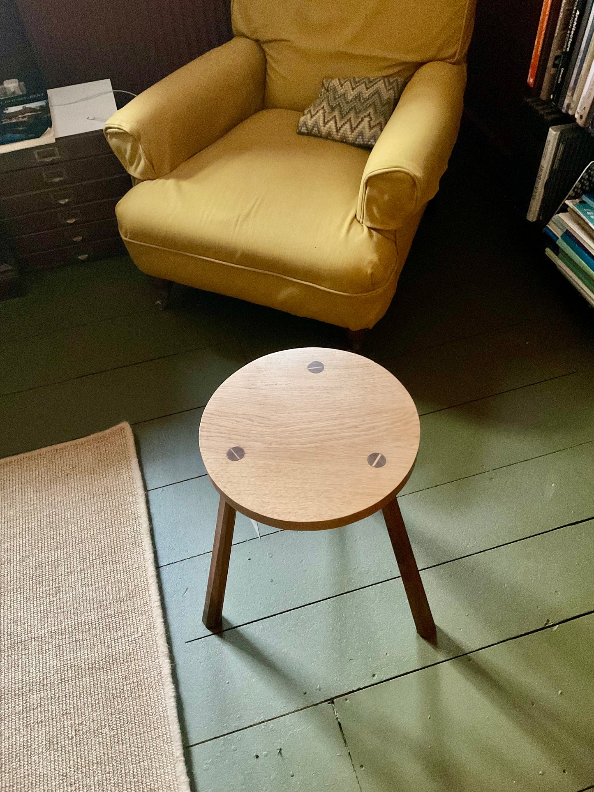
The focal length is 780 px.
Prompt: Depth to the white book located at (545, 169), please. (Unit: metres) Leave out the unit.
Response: 1.96

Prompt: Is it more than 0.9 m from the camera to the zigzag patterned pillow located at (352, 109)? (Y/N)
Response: Y.

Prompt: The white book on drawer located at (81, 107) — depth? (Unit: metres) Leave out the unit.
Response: 2.10

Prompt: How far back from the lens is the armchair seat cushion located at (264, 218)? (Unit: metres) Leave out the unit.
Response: 1.74

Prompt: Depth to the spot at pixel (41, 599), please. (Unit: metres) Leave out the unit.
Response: 1.57

